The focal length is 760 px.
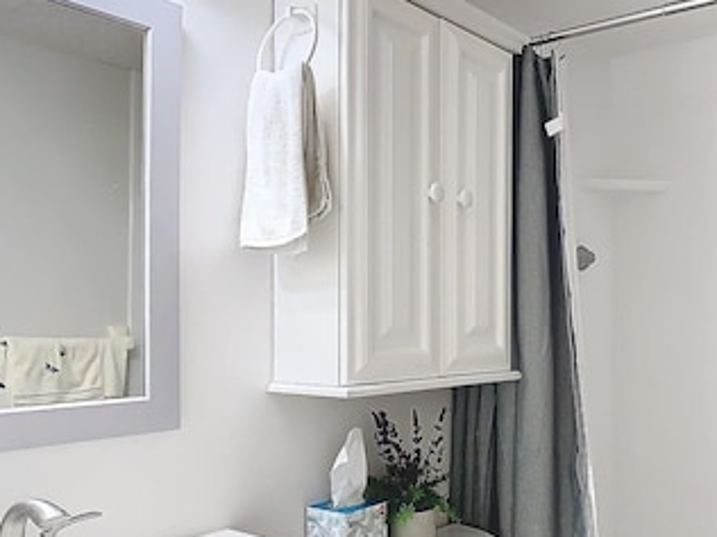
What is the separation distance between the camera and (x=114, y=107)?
1412 millimetres

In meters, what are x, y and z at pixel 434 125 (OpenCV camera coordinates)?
(0.17, -0.30, 1.63)

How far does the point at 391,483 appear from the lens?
1.69 m

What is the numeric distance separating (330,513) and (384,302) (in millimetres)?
439

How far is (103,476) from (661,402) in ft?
5.93

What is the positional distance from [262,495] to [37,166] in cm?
71

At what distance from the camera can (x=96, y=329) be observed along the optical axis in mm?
1358

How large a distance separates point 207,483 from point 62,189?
1.85ft

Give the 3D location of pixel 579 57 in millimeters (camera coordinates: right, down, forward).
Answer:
(745, -704, 2529)

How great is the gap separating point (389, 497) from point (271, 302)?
1.62 feet

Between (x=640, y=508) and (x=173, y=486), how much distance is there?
1.70 m

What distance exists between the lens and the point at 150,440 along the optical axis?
1388 millimetres

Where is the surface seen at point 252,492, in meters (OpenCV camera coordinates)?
(-0.20, 0.44, 1.52)

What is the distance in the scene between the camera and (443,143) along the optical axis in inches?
65.1

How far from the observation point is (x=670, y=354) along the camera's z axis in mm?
2415

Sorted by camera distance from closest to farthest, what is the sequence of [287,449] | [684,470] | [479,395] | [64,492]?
[64,492]
[287,449]
[479,395]
[684,470]

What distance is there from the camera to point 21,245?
4.26ft

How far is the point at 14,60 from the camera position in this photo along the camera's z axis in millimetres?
1321

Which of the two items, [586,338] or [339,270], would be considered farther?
[586,338]

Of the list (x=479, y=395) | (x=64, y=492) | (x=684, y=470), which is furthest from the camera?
(x=684, y=470)

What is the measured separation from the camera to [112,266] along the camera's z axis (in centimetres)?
138

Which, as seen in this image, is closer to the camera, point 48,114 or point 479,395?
point 48,114

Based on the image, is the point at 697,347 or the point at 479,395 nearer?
the point at 479,395
